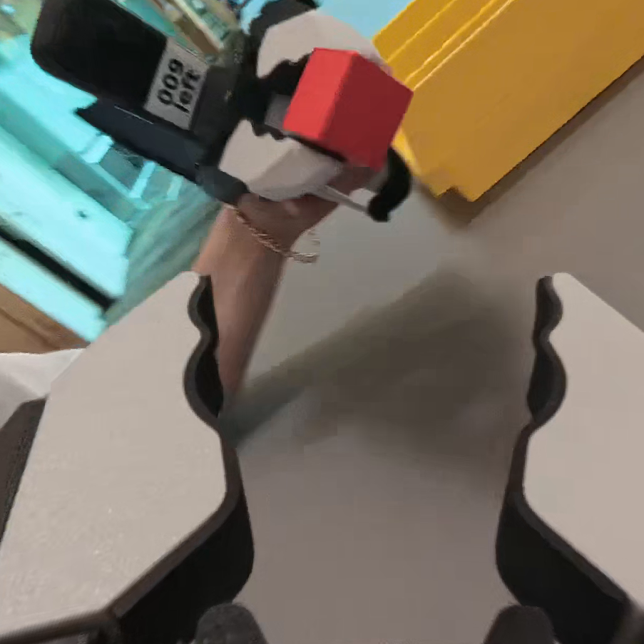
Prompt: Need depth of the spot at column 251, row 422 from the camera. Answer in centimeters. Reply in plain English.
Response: Relative to the camera, the spot at column 251, row 422 sits at a depth of 46.5 centimeters.

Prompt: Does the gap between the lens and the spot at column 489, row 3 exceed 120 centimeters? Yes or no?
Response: no

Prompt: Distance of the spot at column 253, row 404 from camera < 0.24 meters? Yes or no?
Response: no

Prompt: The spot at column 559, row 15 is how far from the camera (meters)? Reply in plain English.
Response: The spot at column 559, row 15 lies at roughly 0.363 meters from the camera.

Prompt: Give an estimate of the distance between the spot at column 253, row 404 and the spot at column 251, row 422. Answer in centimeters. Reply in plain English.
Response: In the real scene, the spot at column 253, row 404 and the spot at column 251, row 422 are separated by 2.1 centimeters, point to point.

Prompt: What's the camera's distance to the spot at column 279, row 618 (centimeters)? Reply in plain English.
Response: The spot at column 279, row 618 is at a depth of 31.6 centimeters.

